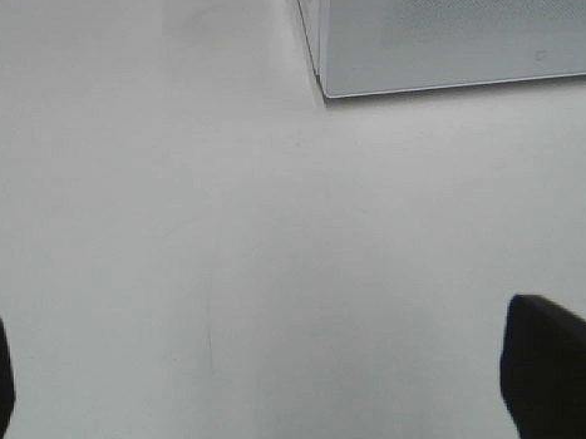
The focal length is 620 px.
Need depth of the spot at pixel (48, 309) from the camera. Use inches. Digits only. 16.3
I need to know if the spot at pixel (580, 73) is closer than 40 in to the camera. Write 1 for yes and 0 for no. 1
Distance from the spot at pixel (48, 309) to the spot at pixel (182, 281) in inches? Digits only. 3.6
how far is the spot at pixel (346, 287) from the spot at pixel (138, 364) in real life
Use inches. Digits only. 5.6
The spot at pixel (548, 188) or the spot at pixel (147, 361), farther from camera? spot at pixel (548, 188)
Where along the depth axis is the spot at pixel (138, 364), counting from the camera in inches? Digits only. 15.2
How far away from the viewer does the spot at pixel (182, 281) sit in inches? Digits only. 16.8
